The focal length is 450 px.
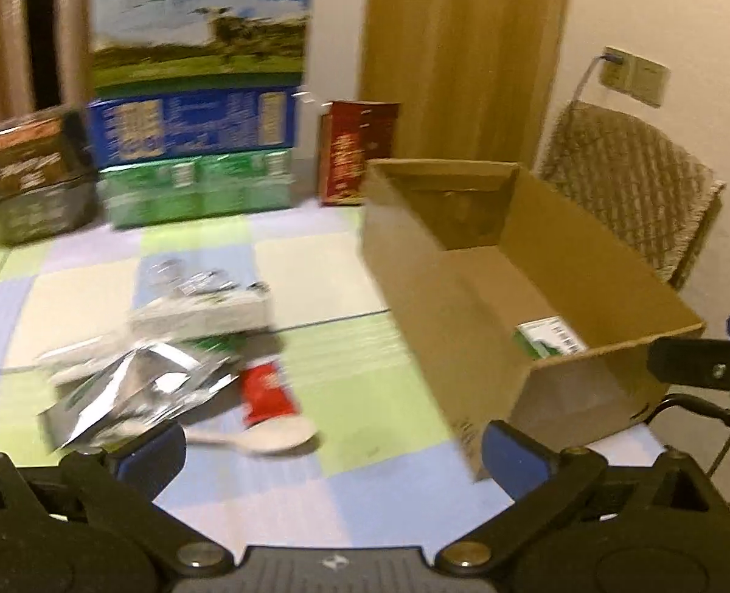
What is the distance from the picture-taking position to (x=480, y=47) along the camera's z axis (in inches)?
32.12

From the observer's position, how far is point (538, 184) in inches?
20.42

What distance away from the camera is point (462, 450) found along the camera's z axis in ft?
1.129

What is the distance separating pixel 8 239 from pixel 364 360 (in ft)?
1.721

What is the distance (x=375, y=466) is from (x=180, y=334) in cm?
19.0

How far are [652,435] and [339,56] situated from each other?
83.4 cm

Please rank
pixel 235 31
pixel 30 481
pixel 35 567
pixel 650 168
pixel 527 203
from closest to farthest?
1. pixel 35 567
2. pixel 30 481
3. pixel 235 31
4. pixel 527 203
5. pixel 650 168

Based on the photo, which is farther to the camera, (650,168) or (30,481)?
(650,168)

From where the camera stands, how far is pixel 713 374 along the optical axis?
0.444 feet

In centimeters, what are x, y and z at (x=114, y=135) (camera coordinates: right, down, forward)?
(-31.3, -20.9, 48.7)

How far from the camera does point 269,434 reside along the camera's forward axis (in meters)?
0.332

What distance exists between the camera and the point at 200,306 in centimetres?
36.7

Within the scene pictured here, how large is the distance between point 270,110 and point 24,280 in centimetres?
38.7

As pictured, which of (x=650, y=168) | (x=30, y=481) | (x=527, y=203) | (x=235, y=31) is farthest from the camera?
(x=650, y=168)

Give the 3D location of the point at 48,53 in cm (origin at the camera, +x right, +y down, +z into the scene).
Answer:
(-100.1, -80.9, 104.7)

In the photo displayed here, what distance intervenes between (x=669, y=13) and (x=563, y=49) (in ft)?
1.010

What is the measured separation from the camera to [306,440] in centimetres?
34.3

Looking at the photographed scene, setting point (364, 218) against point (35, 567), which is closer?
point (35, 567)

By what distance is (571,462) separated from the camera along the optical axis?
9.0 centimetres

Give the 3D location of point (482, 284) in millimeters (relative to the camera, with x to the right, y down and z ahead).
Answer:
(145, -15, 546)

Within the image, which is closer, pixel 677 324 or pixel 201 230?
pixel 677 324

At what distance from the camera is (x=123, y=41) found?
420 millimetres

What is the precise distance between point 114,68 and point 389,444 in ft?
1.689
